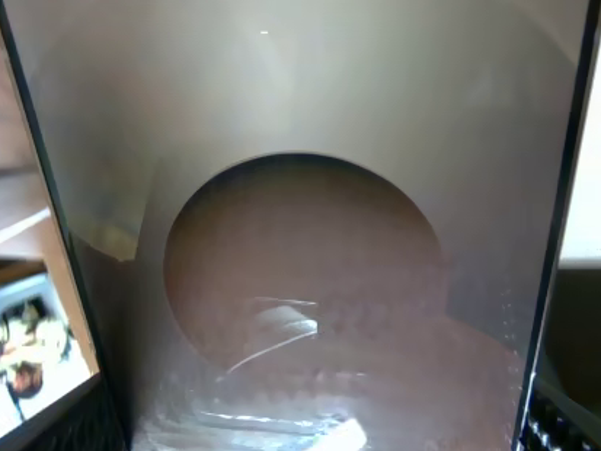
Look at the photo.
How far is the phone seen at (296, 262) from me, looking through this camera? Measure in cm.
8.0 cm.
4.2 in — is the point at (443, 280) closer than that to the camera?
Yes.
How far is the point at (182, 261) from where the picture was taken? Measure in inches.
3.2 in.
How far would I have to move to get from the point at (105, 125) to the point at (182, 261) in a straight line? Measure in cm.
2.5 cm.
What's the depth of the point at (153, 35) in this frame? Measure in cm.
7.0 cm.
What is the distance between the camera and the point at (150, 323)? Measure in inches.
3.4 in.
